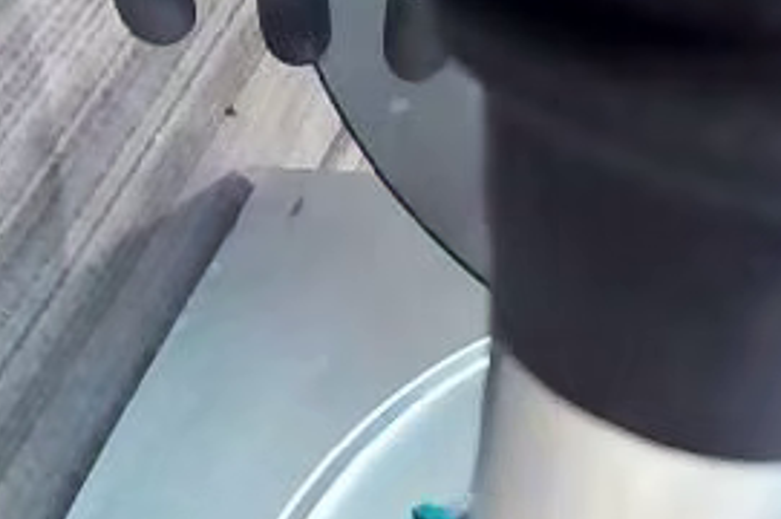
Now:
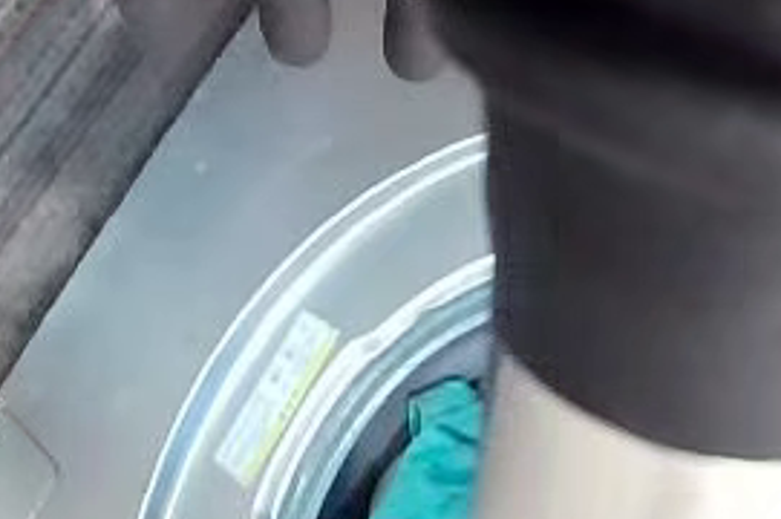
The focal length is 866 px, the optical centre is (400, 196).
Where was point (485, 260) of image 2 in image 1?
hidden
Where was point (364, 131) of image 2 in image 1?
[359, 346]
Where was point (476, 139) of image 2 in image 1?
[479, 343]
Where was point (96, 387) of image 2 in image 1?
out of view
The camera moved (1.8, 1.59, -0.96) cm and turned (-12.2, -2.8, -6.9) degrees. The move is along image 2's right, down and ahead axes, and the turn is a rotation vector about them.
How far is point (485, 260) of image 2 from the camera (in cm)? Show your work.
Match in image 1: hidden, so can't triangulate
Depth ≈ 42.6 cm
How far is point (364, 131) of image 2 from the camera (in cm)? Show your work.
Match in image 1: (359, 346)
Lens distortion: small
Without the rotation = (359, 346) rotated by (12.2, 2.8, 6.9) degrees = (395, 157)
Parallax in x = 395 - 364 = 31 px
Pixels from centre = 395 - 400 = -5 px
Depth = (focal length · move right - pixels from centre · move ahead) / parallax = (866 · 1.8 - (-5) · (-0.96)) / 31 = (1558.8 - 4.8) / 31 = 1554 / 31 = 50.1 cm
